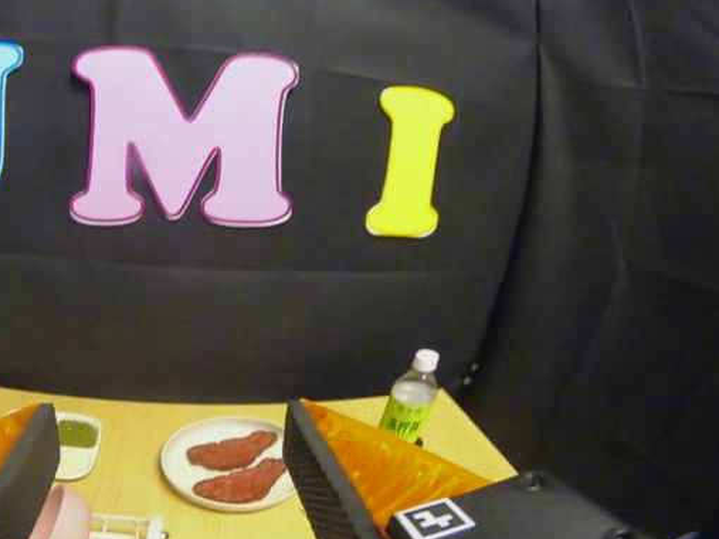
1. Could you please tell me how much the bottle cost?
Sorry, the photo can't tell me.
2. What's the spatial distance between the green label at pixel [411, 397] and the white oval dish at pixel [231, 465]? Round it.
about 25 centimeters
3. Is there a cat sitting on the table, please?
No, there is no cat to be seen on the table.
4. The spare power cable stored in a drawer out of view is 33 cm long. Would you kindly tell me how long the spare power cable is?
The spare power cable is 33 cm long.
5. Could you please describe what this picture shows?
A gripper with orange and black fingers is in front of a light wooden table holding dishes and a bottle, with large colourful letters on a black cloth backdrop behind it.
